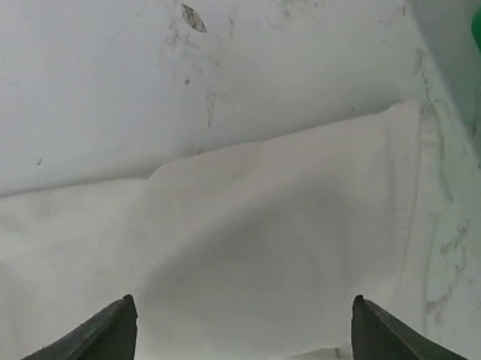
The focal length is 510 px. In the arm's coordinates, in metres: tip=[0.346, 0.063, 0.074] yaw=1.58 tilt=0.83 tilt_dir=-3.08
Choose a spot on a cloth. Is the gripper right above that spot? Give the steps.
Cloth: at (244, 249)
Going straight down, the gripper lands at: (250, 288)
Error right in the image: about -0.002 m
Error up in the image: about 0.016 m
Image right, in the arm's axes = (cos(yaw), sin(yaw)) = (cos(1.58), sin(1.58)) = (-0.009, 1.000)
Image up, in the arm's axes = (-sin(yaw), cos(yaw)) = (-1.000, -0.009)
Move = error right * image right + error up * image up = -0.002 * (-0.009, 1.000) + 0.016 * (-1.000, -0.009) = (-0.016, -0.002) m
New position = tip + move = (0.346, 0.063) + (-0.016, -0.002) = (0.330, 0.061) m
Distance to move = sqrt((-0.016)^2 + (-0.002)^2) = 0.016 m
Lined up (within 0.02 m)? 0.016 < 0.02, so yes
